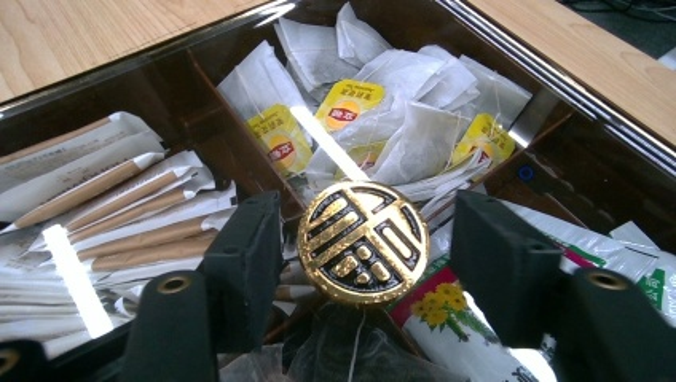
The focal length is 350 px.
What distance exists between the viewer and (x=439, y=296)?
0.119 m

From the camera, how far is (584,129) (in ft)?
0.497

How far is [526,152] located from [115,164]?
6.70 inches

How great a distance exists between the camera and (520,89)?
164 millimetres

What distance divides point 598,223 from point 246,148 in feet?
0.564

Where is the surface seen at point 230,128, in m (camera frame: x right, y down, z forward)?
(-0.052, -0.031, 0.169)

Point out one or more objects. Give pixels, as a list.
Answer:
- gold knob (364, 242)

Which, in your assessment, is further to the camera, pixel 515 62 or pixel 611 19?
pixel 611 19

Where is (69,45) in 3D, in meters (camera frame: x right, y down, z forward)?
(-0.183, -0.100, 0.235)

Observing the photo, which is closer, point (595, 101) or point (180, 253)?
point (180, 253)

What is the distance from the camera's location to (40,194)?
0.429 feet

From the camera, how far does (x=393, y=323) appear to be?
10.5 cm

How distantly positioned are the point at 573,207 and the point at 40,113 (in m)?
0.243

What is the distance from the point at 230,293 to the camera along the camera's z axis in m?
0.067

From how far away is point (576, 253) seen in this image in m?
0.130

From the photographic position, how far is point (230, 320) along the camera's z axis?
0.068 m

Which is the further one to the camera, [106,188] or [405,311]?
[106,188]

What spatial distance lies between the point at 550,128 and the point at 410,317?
0.329 feet
